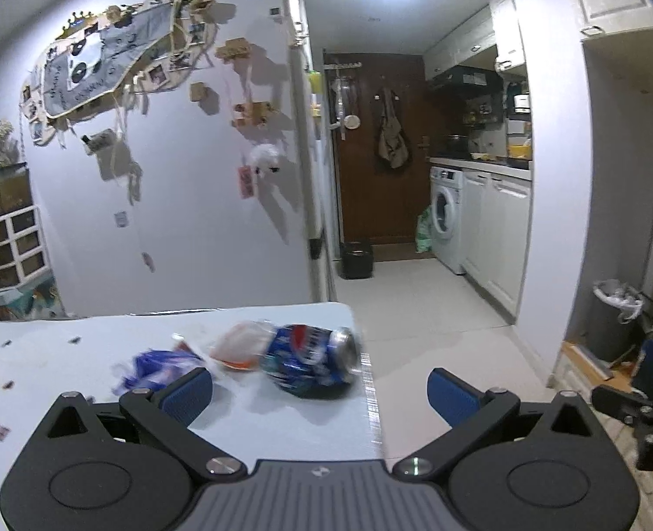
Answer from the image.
> Find a crushed can and give the pixel.
(310, 361)
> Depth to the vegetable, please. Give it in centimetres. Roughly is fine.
No vegetable in view
